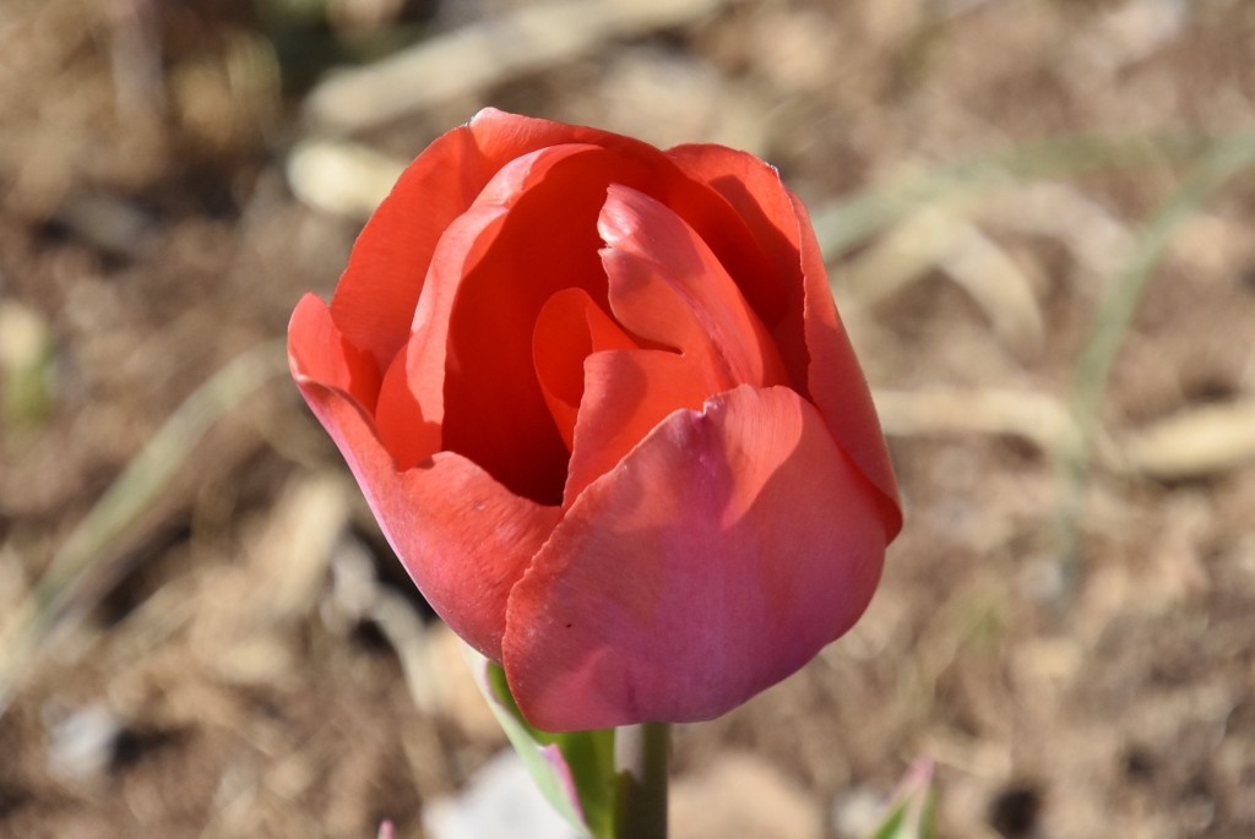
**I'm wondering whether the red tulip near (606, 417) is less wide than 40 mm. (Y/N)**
N

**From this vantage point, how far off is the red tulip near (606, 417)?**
207 mm

